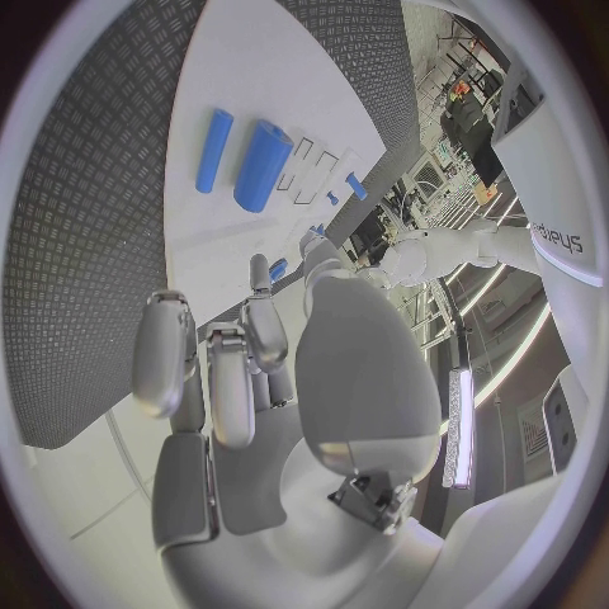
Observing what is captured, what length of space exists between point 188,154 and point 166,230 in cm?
6.2

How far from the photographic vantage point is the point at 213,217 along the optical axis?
6.19 inches

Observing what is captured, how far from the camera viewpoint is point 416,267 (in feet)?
1.144

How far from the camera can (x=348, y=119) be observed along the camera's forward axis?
6.36 inches

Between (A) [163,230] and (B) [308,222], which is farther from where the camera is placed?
(B) [308,222]

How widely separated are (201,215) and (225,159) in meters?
0.051

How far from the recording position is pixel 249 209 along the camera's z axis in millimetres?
144

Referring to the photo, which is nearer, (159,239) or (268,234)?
(159,239)

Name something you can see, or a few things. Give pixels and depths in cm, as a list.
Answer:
- bar (213, 151): 9.0 cm
- cylinder (263, 166): 11.6 cm

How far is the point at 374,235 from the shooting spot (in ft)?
6.095

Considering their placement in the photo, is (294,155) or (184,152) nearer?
(184,152)

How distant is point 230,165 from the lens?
123 millimetres

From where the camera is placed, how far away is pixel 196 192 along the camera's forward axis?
0.389ft

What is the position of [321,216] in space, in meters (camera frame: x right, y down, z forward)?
(0.049, -0.153, 0.352)

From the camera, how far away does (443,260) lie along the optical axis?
0.341 meters

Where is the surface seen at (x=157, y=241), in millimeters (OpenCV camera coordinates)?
(-133, -47, 124)

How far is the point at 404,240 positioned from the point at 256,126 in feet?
1.305

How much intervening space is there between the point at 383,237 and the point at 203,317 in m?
2.015
